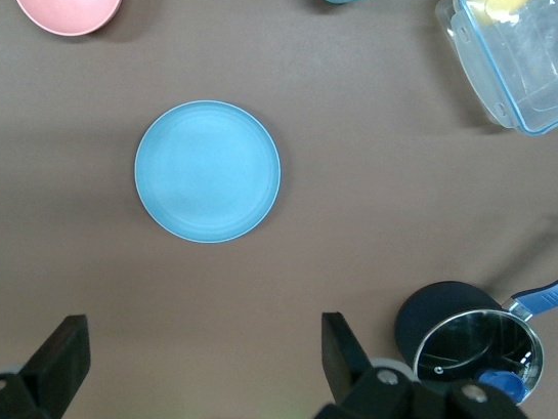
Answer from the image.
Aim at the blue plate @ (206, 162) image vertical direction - Up.
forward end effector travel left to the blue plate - 41 cm.
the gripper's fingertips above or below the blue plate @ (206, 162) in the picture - Below.
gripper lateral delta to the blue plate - Left: 2 cm.
